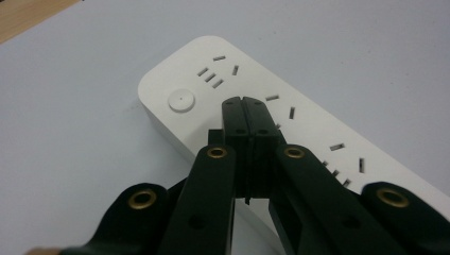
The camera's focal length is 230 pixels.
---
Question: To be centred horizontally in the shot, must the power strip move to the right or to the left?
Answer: left

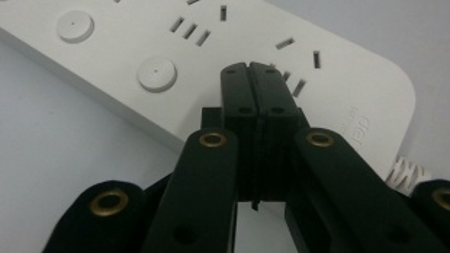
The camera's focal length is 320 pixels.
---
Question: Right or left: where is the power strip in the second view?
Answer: left

